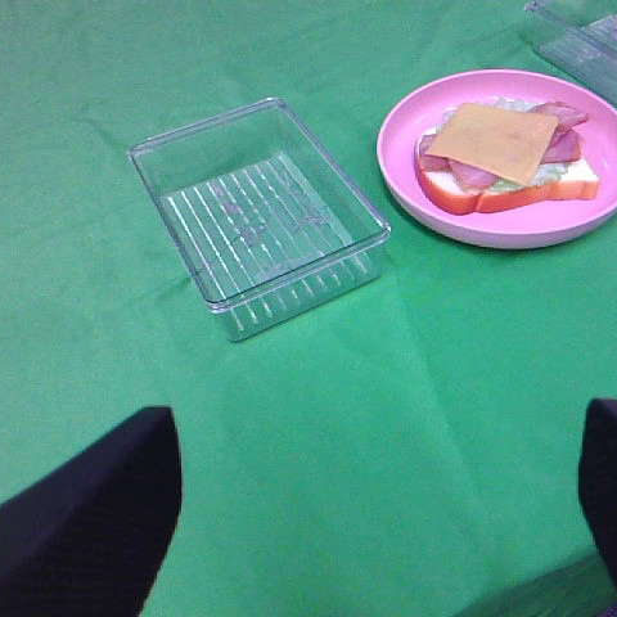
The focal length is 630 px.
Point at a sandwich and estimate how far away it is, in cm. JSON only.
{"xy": [507, 154], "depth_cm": 50.6}
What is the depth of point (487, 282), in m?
0.463
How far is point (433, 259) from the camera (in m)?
0.479
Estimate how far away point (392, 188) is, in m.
0.490
